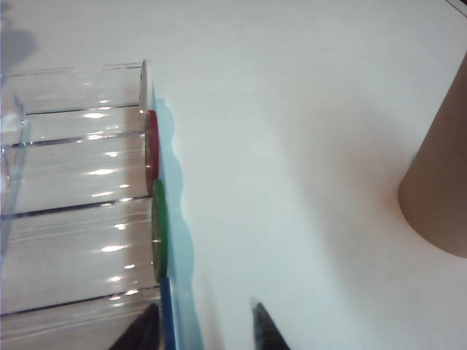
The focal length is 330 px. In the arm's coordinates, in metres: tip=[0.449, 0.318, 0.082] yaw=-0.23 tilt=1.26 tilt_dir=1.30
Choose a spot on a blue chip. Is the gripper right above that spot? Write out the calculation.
Blue chip: at (166, 313)
Spot straight below the gripper: (201, 337)
Gap right in the image ≈ -0.011 m
Gap up in the image ≈ -0.003 m
Image right, in the arm's axes = (cos(yaw), sin(yaw)) = (cos(-0.23), sin(-0.23)) = (0.974, -0.228)
Image up, in the arm's axes = (-sin(yaw), cos(yaw)) = (0.228, 0.974)
Move = gap right × image right + gap up × image up = -0.011 × (0.974, -0.228) + (-0.003) × (0.228, 0.974) = (-0.011, 0.000) m
Goal = tip + move = (0.449, 0.318) + (-0.011, 0.000) = (0.438, 0.318) m
Distance to move = √((-0.011)² + 0.000²) = 0.011 m
Lined up (within 0.02 m)? 0.011 < 0.02, so yes
